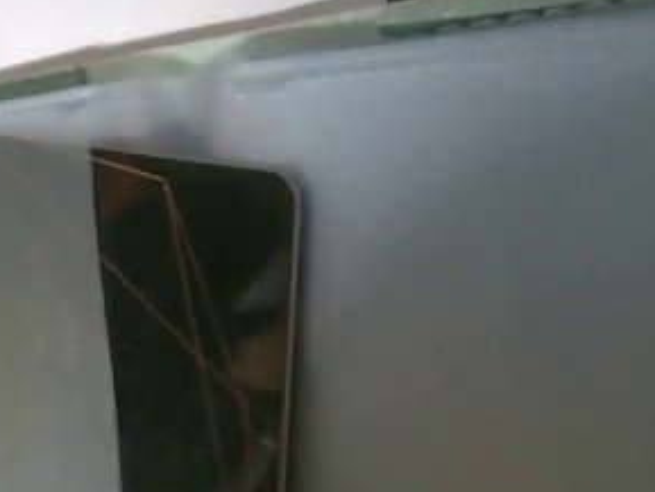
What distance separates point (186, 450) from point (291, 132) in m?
0.04

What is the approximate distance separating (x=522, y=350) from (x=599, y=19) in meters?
0.03

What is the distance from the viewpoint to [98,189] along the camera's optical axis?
105mm

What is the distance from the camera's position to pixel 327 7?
0.09m

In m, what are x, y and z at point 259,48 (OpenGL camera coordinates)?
(-0.008, 0.021, -0.098)

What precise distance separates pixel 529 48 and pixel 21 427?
0.269 feet

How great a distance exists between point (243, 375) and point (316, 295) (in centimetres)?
1.2

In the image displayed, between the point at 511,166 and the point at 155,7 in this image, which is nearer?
the point at 511,166

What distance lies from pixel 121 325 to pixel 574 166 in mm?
52

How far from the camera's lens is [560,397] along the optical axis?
0.08 meters

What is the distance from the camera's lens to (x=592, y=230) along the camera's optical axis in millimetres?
81

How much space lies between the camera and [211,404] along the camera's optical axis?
9.6 cm

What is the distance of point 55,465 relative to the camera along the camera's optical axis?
0.12 meters

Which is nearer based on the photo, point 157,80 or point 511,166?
point 511,166

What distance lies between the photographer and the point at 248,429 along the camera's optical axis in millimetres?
94

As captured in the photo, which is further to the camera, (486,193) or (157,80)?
(157,80)

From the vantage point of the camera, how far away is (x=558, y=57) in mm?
81

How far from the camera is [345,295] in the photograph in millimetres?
91

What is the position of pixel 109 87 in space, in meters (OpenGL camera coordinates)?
(-0.027, 0.020, -0.109)

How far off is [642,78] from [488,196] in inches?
0.63

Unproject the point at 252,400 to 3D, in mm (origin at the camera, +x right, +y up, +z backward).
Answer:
(-8, -16, -94)
